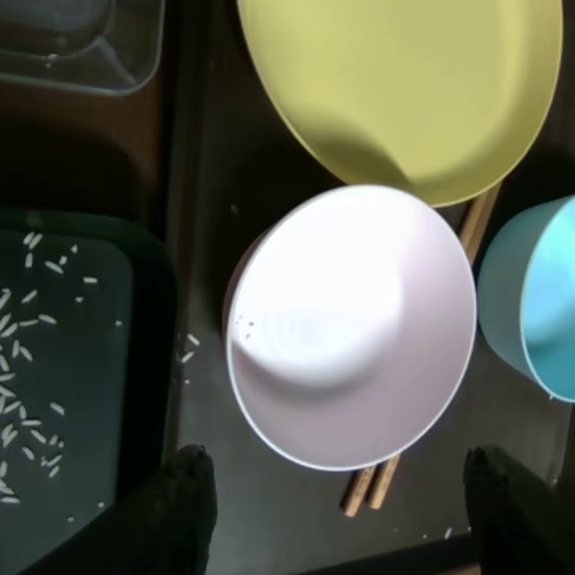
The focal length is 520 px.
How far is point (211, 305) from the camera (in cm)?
22.9
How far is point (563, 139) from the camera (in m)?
0.323
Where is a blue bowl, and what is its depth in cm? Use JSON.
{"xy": [567, 280], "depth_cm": 33.3}
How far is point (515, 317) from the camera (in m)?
0.260
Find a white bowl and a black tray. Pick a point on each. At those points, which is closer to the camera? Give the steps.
White bowl: pixel (352, 320), depth ≈ 26.1 cm
Black tray: pixel (99, 368), depth ≈ 21.0 cm
Comparison: 21.0 < 26.1
Closer to the camera: black tray
